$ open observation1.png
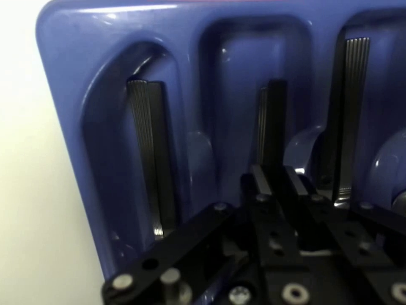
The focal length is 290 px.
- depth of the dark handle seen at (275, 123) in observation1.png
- About 15.5 cm.
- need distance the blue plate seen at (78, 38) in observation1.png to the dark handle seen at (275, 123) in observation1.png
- About 11.0 cm.
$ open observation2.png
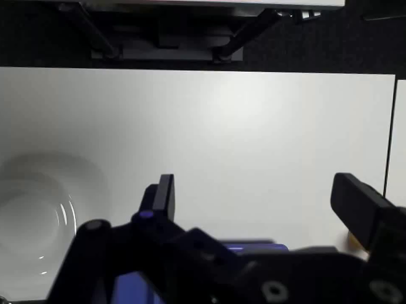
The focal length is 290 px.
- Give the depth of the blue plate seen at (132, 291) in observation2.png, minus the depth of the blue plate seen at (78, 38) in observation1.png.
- 42.7 cm.
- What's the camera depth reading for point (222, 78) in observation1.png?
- About 19.6 cm.
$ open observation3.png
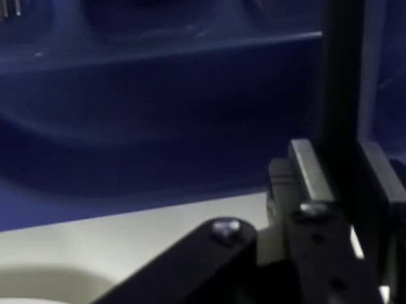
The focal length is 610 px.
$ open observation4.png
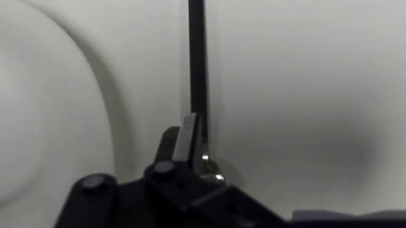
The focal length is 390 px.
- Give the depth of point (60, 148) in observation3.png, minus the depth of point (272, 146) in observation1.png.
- 17.3 cm.
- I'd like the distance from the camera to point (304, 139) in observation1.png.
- About 17.8 cm.
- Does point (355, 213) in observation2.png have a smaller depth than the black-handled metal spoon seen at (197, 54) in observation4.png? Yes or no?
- Yes.
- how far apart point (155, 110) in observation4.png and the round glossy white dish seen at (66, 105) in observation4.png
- About 5.8 cm.
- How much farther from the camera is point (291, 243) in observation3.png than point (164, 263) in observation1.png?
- 2.3 cm.
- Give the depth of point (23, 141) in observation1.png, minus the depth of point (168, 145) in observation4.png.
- 8.4 cm.
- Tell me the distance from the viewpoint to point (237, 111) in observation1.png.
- About 20.6 cm.
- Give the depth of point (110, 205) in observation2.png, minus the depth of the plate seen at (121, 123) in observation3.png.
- 21.4 cm.
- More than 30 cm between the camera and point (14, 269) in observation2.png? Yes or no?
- Yes.
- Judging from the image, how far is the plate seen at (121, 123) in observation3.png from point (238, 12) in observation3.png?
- About 10.5 cm.
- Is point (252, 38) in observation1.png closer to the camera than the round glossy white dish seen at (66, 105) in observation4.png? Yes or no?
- Yes.
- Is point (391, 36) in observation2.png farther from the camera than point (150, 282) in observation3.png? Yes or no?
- Yes.
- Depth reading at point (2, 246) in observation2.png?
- About 52.6 cm.
